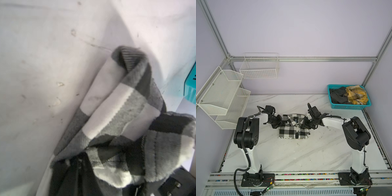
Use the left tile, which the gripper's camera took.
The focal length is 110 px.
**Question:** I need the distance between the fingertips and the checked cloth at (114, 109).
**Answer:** 2.2 inches

